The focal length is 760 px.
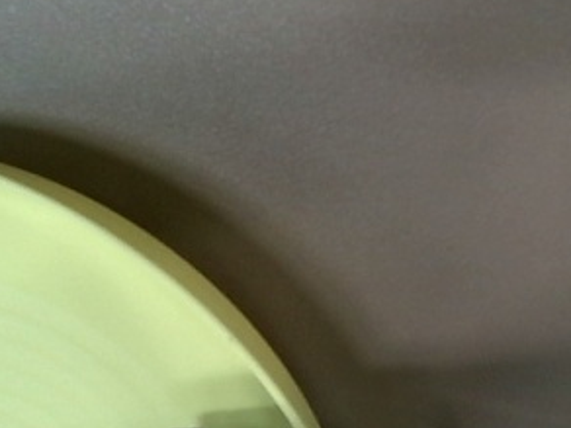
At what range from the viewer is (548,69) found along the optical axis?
116 mm

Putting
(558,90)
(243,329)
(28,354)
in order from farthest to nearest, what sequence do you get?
(28,354), (243,329), (558,90)

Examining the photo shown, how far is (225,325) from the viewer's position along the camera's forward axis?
0.136m

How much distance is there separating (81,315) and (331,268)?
0.052 m

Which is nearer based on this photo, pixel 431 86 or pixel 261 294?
pixel 431 86

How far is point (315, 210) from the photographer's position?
13.6cm

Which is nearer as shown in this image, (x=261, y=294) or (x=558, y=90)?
(x=558, y=90)

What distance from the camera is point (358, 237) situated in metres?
0.136

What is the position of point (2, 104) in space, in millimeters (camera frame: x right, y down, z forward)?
(-52, -20, 147)

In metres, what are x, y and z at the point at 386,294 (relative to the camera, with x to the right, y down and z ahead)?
(0.019, 0.015, 0.139)

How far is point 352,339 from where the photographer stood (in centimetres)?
14.4

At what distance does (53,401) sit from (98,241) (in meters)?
0.043

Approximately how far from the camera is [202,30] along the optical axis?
13.0 centimetres

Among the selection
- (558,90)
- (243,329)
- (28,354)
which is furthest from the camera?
(28,354)

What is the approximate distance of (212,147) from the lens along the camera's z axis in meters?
0.138

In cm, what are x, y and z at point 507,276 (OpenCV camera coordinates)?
(3.9, 1.1, 13.1)

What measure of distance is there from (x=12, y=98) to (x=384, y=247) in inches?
2.91

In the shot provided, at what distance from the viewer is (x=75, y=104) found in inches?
5.61

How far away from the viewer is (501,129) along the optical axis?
0.122 m

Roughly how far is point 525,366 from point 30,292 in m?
0.098

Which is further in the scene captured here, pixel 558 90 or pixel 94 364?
pixel 94 364

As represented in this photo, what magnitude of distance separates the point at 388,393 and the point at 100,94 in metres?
0.078

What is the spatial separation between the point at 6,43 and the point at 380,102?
0.069 meters
